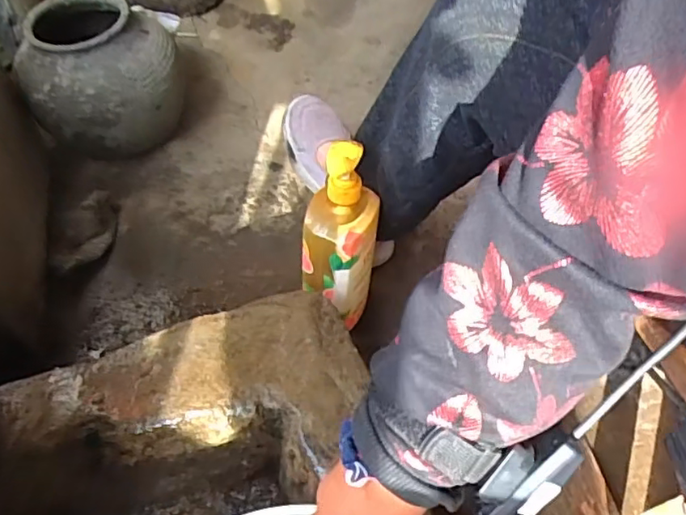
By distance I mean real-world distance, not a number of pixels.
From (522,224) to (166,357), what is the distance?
422 mm

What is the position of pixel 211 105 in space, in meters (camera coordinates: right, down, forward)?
(-0.226, -0.261, 1.050)

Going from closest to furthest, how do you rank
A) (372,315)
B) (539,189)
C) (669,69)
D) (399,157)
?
(669,69), (539,189), (399,157), (372,315)

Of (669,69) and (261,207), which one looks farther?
(261,207)

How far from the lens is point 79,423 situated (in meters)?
0.524

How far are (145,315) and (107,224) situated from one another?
6.68 inches

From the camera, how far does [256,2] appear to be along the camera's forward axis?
1.304 metres

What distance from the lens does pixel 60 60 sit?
84.4 centimetres

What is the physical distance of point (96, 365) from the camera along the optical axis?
563 millimetres

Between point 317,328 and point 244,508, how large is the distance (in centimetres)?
19.7

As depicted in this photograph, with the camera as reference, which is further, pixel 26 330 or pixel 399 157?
pixel 26 330

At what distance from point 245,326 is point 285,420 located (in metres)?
0.108

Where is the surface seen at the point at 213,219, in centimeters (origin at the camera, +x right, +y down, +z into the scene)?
(-18.9, -5.4, 87.8)

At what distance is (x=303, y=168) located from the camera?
0.825 meters

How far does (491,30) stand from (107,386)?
43.9 cm

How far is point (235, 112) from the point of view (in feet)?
3.470

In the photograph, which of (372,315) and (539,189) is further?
(372,315)

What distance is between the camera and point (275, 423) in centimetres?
53.4

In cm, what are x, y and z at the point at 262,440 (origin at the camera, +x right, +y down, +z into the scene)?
(-7.5, 17.2, 55.4)

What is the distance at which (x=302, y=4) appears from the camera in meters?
1.296

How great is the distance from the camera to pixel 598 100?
8.11 inches

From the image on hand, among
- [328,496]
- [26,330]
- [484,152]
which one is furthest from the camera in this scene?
[26,330]

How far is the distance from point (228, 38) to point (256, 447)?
0.900 metres
